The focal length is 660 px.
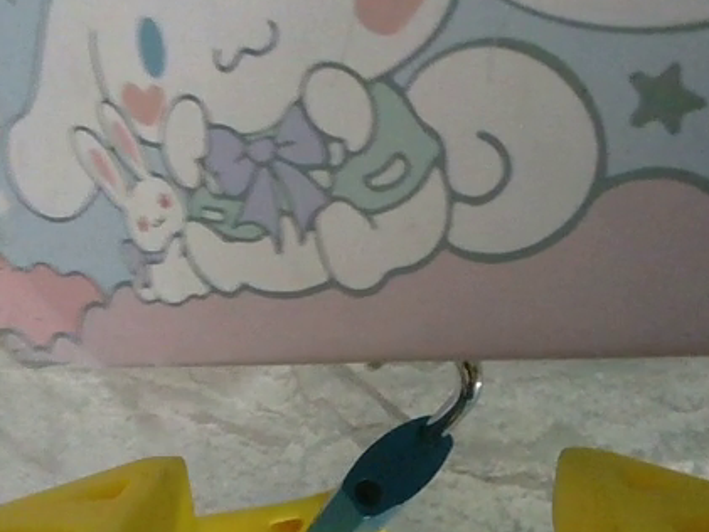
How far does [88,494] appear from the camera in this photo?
0.08 meters

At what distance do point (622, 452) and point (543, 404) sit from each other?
19mm

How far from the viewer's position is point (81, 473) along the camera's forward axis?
0.29 meters

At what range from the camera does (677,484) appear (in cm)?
7.9

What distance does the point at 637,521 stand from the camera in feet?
0.23

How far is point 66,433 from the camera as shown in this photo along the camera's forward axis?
29.3 centimetres

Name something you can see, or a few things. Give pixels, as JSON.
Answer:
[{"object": "pale blue cartoon tin", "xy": [499, 86]}]

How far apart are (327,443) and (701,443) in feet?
0.33

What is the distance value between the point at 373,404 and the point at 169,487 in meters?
0.10

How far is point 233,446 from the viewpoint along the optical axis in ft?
0.73

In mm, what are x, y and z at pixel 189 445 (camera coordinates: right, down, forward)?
(-59, 64, 237)

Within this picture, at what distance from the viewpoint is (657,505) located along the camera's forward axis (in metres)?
0.07

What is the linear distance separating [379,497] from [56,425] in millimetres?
230

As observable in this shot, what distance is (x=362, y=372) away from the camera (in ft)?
0.59

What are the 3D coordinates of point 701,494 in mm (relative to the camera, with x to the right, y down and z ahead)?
(40, 26, 76)
